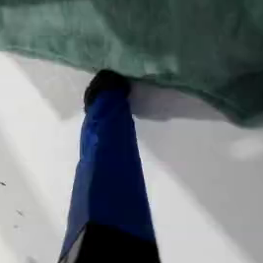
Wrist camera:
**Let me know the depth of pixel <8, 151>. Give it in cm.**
22.0 centimetres.

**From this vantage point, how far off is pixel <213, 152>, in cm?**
17.3 centimetres.

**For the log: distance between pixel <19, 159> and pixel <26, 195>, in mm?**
23 millimetres.

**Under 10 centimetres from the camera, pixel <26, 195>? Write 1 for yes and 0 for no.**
0

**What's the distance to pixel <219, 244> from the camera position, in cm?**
19.6 centimetres.

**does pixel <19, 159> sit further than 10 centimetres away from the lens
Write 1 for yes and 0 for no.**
1

